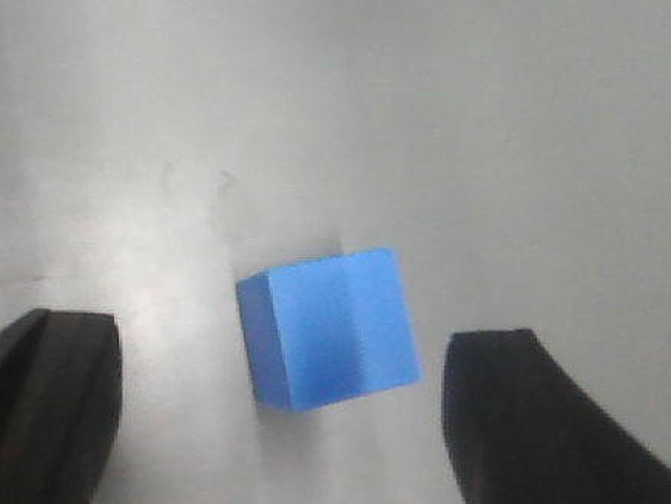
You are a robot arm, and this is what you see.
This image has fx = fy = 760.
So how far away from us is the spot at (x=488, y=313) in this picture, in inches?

Close to 9.7in.

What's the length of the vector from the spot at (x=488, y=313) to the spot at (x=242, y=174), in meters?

About 0.089m, straight-line.

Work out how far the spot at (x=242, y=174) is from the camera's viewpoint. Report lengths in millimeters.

Its depth is about 220mm.

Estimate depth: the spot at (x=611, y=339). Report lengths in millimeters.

It's 266mm away.

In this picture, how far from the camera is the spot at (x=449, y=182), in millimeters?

246mm.

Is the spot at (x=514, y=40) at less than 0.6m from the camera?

yes

